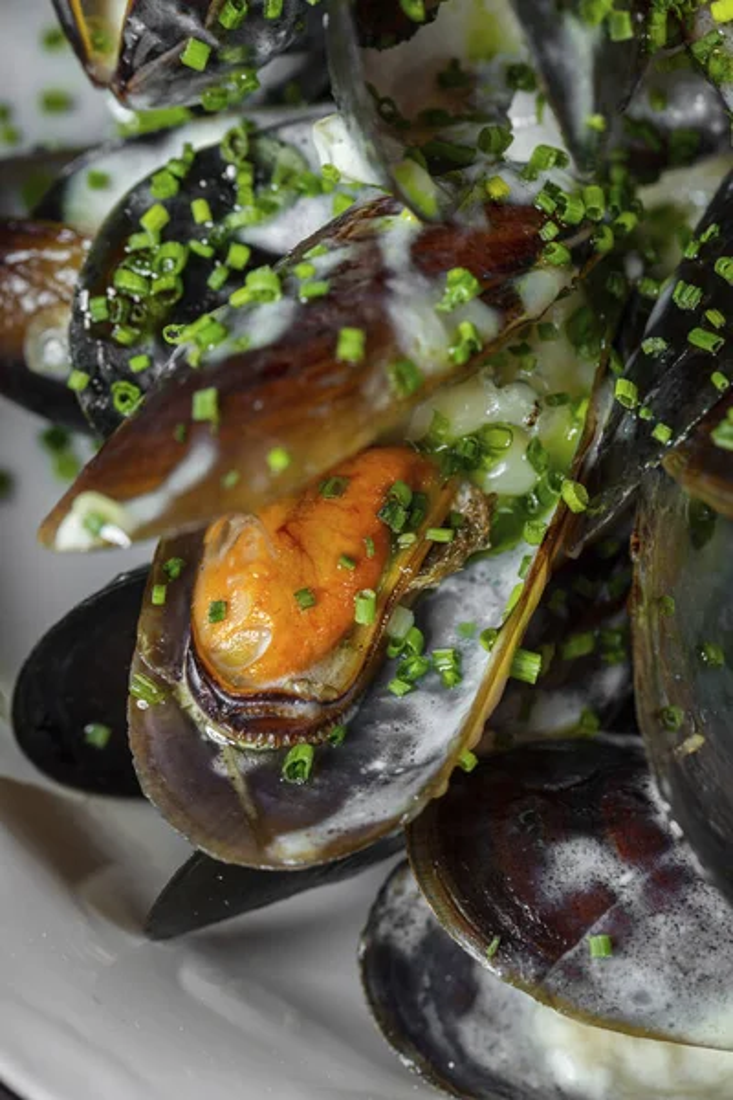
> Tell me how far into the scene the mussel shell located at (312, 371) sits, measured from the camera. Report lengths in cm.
15.9 cm.
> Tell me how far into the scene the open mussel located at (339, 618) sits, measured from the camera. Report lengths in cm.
18.2 cm.
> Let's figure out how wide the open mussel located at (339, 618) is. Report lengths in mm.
33 mm.
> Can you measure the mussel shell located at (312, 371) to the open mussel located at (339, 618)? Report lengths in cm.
3.2 cm.
